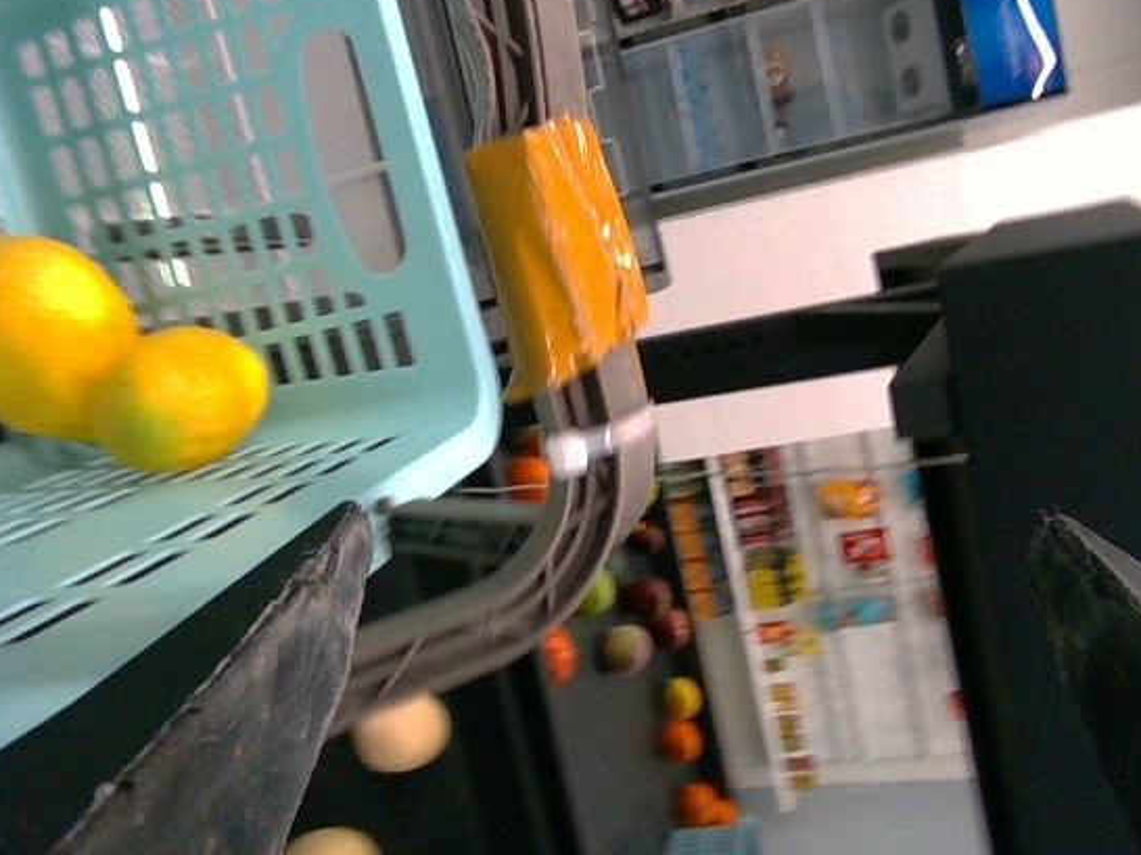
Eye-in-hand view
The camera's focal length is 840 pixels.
Operator: distance camera the deeper orange-yellow fruit
No need to be exact. Use a full sentence.
Robot: The depth at the deeper orange-yellow fruit is 12 in.
Operator: Width of the lemon please. No need to be exact. Use a full sentence.
Robot: The width of the lemon is 2 in.
